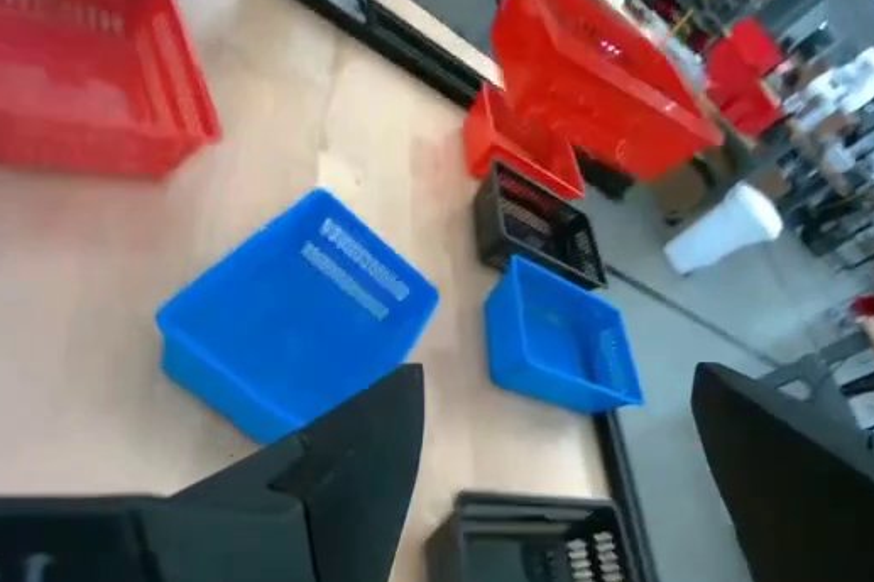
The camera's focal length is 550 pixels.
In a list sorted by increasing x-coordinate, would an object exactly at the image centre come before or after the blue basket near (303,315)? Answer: After
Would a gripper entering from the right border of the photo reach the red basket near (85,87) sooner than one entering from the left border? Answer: No
